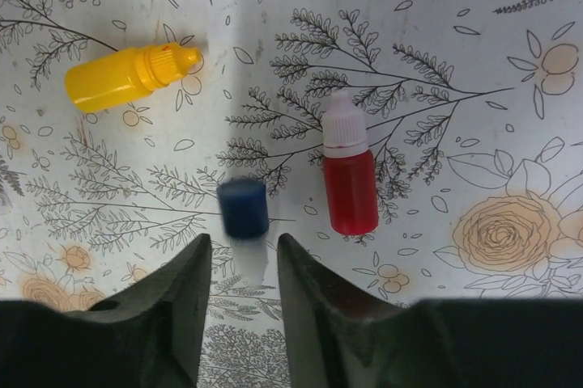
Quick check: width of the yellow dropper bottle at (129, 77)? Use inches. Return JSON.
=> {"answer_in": 0.8}
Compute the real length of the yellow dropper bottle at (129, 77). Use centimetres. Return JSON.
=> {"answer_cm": 6.1}
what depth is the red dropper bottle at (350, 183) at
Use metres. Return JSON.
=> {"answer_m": 0.141}
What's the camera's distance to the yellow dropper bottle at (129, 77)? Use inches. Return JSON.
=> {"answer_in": 5.6}
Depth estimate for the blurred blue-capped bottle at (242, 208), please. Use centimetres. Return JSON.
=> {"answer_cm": 15.7}
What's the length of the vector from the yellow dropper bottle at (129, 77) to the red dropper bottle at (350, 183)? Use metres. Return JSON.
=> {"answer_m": 0.100}
